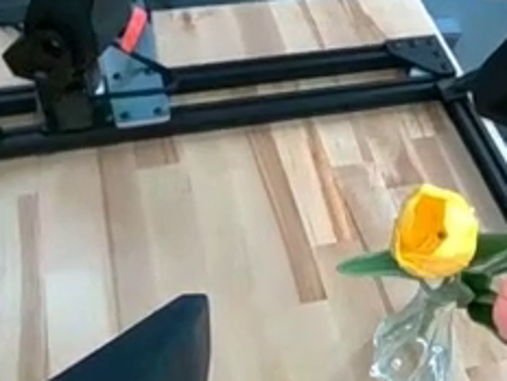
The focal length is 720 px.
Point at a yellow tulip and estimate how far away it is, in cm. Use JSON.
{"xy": [438, 224], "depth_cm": 26.1}
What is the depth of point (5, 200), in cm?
61.2
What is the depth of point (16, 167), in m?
0.635
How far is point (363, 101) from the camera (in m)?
0.721
